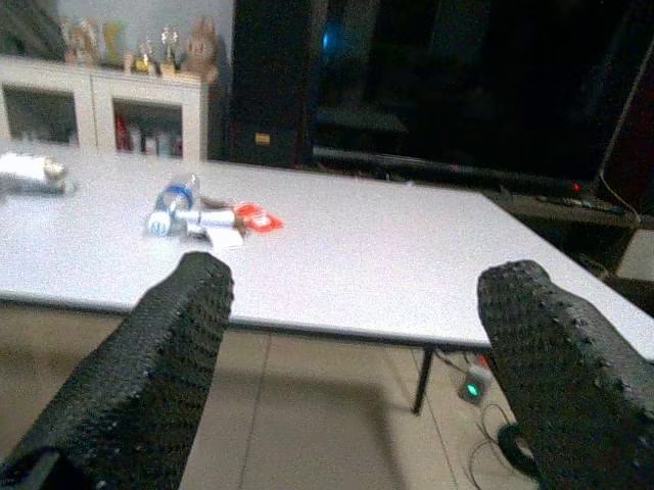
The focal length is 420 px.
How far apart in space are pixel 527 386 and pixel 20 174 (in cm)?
80.1

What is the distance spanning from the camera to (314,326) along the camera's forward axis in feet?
1.43

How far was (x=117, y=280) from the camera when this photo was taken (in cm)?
47.0

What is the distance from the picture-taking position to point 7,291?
1.386ft

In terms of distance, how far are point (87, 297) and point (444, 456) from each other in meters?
1.11

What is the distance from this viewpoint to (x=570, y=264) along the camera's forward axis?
69.0 centimetres

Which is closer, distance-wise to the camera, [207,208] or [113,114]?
[207,208]

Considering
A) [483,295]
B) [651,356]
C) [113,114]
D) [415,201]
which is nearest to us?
[483,295]

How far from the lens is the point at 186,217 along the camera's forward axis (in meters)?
0.60

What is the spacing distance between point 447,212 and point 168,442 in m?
0.88

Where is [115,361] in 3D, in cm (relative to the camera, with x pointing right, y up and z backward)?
(-3.1, -1.8, -6.0)

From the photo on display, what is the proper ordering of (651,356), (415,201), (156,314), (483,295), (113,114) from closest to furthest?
(156,314) < (483,295) < (651,356) < (415,201) < (113,114)

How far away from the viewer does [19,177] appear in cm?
66.3

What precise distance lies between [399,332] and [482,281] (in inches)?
13.77

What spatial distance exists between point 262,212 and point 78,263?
11.78 inches

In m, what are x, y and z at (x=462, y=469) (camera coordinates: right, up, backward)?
(0.374, -0.650, -1.145)

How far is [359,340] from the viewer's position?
437mm

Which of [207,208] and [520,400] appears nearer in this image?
[520,400]

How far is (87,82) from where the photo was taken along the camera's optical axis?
1363 millimetres

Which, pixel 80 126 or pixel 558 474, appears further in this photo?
pixel 80 126

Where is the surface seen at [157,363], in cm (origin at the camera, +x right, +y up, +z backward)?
(-2.6, -1.9, -6.2)

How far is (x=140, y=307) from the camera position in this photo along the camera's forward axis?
0.07m

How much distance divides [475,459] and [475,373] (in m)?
0.28
